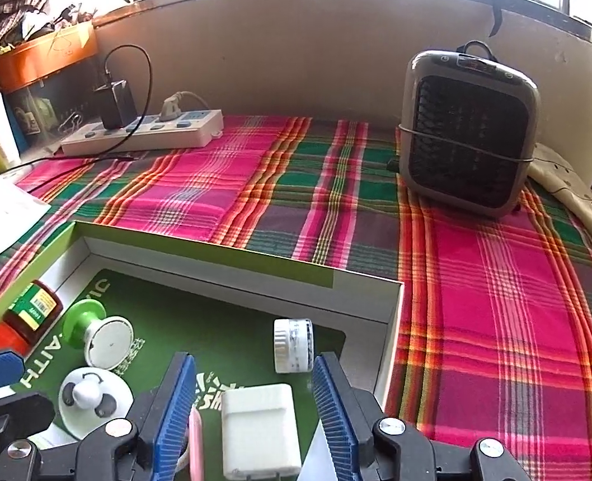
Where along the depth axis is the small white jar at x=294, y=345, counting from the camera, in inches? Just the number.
6
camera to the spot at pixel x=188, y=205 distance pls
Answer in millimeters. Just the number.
293
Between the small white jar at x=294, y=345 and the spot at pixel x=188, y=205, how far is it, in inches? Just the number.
7
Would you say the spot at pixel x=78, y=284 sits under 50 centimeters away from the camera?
yes
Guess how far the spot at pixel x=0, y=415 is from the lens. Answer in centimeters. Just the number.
8
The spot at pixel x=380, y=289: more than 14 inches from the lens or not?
no
